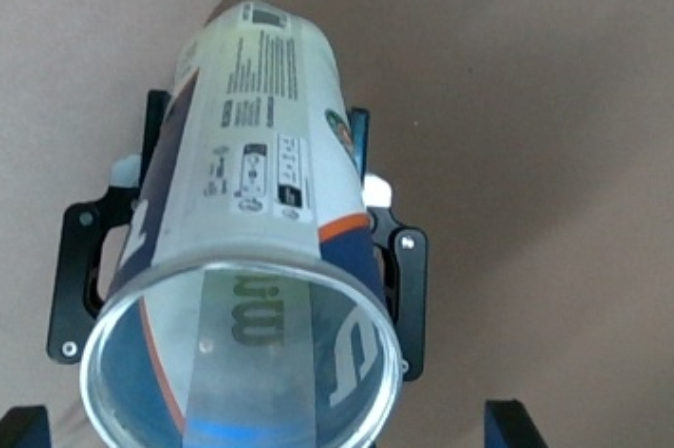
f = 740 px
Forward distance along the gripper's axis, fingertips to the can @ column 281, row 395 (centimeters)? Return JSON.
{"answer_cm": 3.3}
